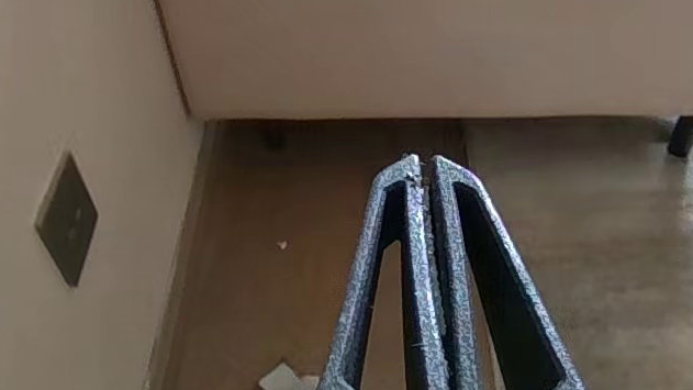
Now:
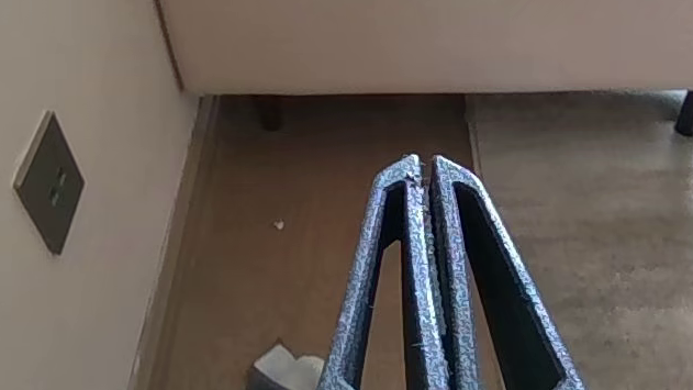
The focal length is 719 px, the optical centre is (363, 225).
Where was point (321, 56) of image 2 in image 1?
[323, 84]
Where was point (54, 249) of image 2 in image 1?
[71, 282]
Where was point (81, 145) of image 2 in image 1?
[95, 180]
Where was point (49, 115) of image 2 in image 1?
[66, 155]
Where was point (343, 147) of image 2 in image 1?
[345, 168]
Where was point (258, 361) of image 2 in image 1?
[263, 380]
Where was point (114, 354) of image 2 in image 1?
[127, 377]
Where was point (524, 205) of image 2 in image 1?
[520, 226]
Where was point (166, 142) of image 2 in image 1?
[174, 168]
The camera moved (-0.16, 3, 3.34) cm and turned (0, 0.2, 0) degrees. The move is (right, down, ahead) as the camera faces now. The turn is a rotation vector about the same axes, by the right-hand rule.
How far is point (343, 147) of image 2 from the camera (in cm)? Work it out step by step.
In image 1: (345, 168)
Lens distortion: small
With the camera's turn undone = (345, 168) rotated by (0, -0.2, 0) degrees = (342, 168)
Parallax in y = 168 - 147 = 21 px
Pixels from centre = 168 - 225 = -57 px
Depth = (focal length * move down - pixels from centre * move ahead) / parallax = (719 * 3 - (-57) * 3.34) / 21 = (2157 - (-190.38)) / 21 = 2347.38 / 21 = 111.8 cm
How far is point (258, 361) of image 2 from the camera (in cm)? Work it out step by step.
In image 1: (263, 380)
Lens distortion: small
With the camera's turn undone = (263, 380) rotated by (0, -0.2, 0) degrees = (260, 380)
Parallax in y = 380 - 361 = 19 px
Pixels from centre = 380 - 225 = 155 px
Depth = (focal length * move down - pixels from centre * move ahead) / parallax = (719 * 3 - 155 * 3.34) / 19 = (2157 - 517.7) / 19 = 1639.3 / 19 = 86.3 cm
